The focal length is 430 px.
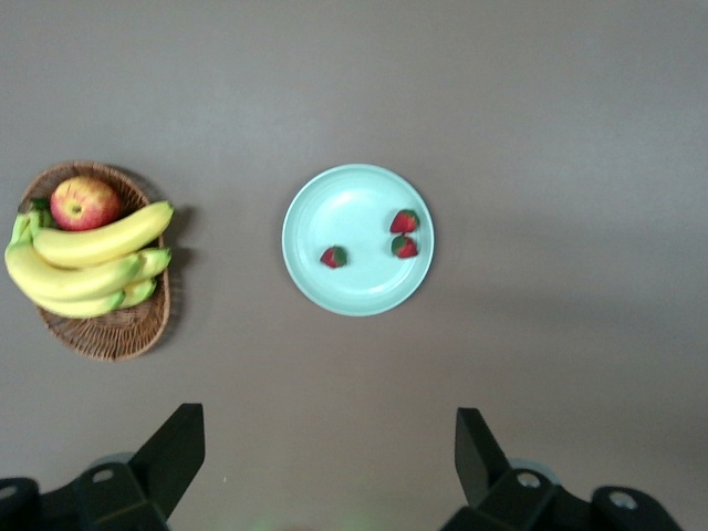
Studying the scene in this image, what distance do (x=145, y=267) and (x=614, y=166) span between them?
0.611 meters

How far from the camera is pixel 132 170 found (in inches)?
22.94

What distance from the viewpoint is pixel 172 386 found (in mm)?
653

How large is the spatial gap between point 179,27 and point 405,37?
0.285 metres

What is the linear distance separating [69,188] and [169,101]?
0.167m

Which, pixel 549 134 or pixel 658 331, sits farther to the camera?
pixel 658 331

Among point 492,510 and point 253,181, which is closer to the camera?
point 492,510

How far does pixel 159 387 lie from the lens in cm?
65.4

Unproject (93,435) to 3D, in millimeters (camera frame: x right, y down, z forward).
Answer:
(-424, 265, 682)

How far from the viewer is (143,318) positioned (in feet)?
2.039

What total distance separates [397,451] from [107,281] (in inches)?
18.53

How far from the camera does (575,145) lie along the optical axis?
539mm

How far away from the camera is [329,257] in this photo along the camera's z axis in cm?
55.9

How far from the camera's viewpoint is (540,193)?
55.5 centimetres

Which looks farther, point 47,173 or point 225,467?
point 225,467

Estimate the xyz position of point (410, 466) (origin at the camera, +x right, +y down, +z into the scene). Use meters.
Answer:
(0.082, 0.302, 0.658)

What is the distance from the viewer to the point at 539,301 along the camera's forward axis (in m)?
0.586
